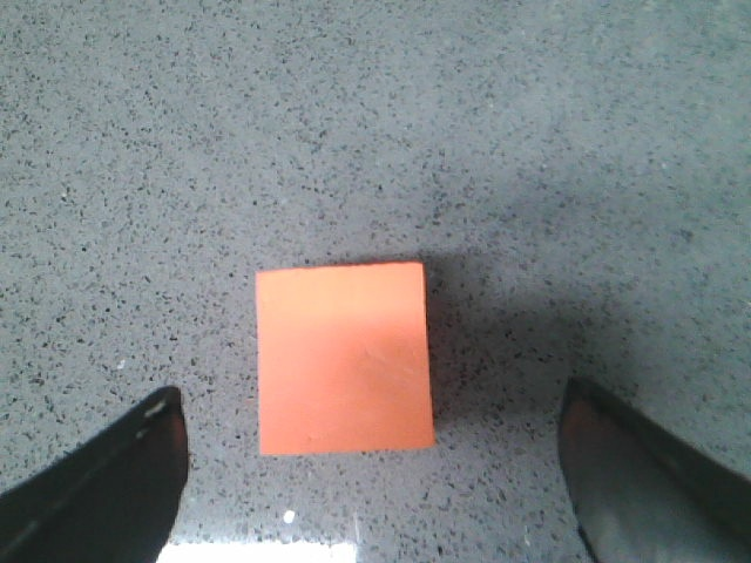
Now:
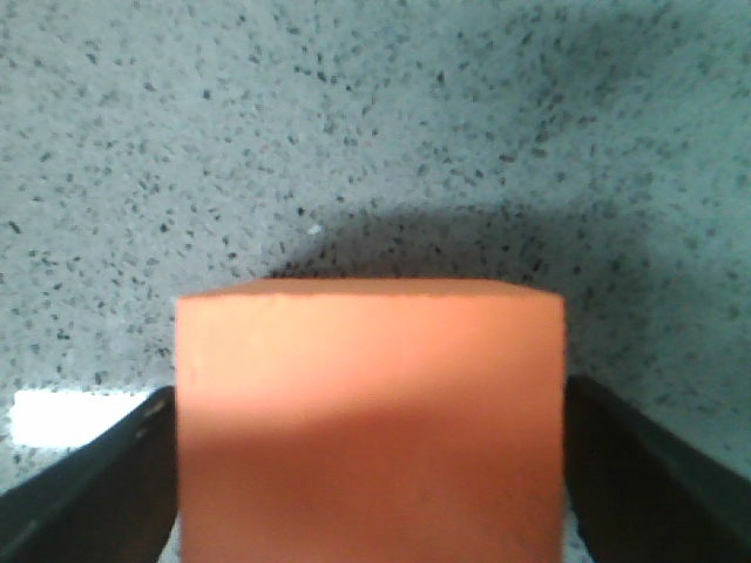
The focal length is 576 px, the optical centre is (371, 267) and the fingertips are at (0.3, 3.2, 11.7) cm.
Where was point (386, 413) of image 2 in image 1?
[349, 318]
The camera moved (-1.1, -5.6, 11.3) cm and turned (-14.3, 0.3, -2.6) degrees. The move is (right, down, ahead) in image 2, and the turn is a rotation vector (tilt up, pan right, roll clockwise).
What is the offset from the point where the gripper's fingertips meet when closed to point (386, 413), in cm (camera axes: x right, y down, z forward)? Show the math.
Match in image 1: (349, 318)
Lens distortion: small
With the camera's turn undone = (349, 318) rotated by (14.3, -0.3, 2.6) degrees = (347, 172)
Shift in y = 172 - 413 = -241 px
Pixels from centre = 172 - 267 = -95 px
Depth = (focal length * move down - pixels from centre * move ahead) / shift = (576 * (-5.6) - (-95) * 11.3) / (-241) = (-3225.6 - (-1073.5)) / (-241) = -2152.1 / (-241) = 8.9 cm
Right of the camera = (x - centre x) * depth / focal length = (386 - 371) * 8.9 / 576 = 0.2 cm
Down from the camera = (y - centre y) * depth / focal length = (413 - 267) * 8.9 / 576 = 2.3 cm
Offset = (right, down, depth) - fingertips = (0.2, 2.3, 8.9) - (0.3, 3.2, 11.7) = (-0.1, -0.9, -2.8) cm
Between the fingers? no
